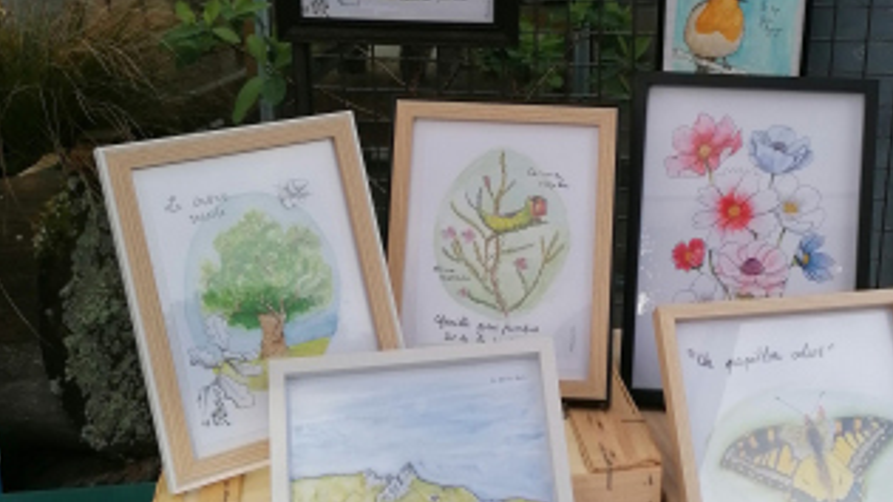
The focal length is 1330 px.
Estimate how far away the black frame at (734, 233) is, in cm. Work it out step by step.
Opposite edges: (657, 75), (657, 403)
Actual span ≈ 31.4 cm
Apparent span = 403 - 75 = 328 px
Distance = focal length * actual span / apparent span = 1330 * 31.4 / 328 = 127.3 cm
